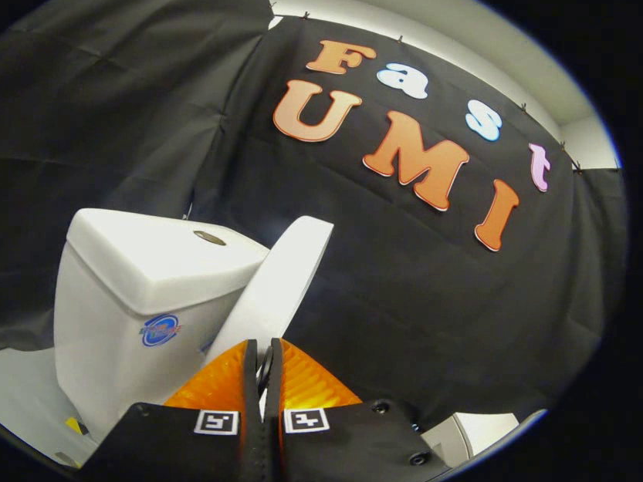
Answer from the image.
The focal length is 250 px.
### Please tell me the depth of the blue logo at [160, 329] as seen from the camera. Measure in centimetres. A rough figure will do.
It's about 18 cm away.

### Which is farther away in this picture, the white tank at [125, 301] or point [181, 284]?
Point [181, 284], by depth.

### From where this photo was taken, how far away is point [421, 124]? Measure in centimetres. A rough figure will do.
About 102 cm.

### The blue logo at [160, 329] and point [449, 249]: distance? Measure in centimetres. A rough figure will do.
~112 cm

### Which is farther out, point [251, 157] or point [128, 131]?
I think point [251, 157].

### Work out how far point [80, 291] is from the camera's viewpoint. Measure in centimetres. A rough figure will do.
I'd say 14 cm.

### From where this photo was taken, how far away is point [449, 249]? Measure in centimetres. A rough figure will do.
Roughly 102 cm.

